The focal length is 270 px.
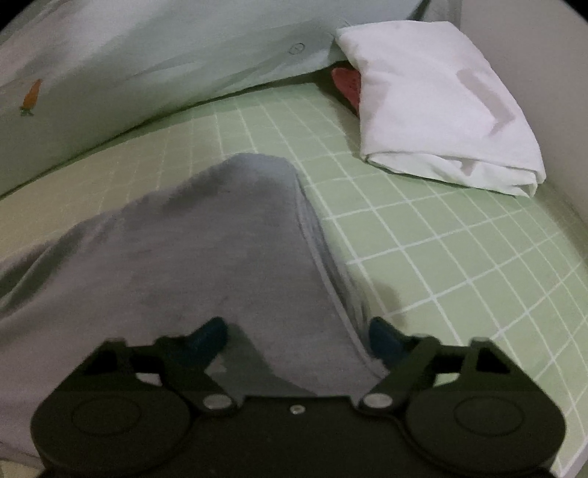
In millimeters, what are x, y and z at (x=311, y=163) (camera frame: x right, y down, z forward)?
(12, -96, 270)

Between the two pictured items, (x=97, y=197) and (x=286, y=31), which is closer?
(x=97, y=197)

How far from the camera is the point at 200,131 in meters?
0.338

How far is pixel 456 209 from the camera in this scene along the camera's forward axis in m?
0.224

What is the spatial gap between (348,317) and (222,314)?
7.7 cm

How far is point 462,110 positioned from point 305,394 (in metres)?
0.314

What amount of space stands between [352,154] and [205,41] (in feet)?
0.945

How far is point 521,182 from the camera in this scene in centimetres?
20.2

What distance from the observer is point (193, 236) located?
205mm

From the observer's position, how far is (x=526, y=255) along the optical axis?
0.188m

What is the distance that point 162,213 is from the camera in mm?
219

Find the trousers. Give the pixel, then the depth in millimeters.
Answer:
[183, 265], 189 millimeters

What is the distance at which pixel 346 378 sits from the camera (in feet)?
0.435

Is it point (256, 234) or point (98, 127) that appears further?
point (98, 127)

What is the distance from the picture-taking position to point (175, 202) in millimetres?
225

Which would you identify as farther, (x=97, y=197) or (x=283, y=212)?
(x=97, y=197)

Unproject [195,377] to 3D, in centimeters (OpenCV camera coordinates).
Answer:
(-2.8, 3.2, 6.4)

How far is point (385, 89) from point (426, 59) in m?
0.130

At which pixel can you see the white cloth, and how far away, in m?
[434,103], 0.234 m
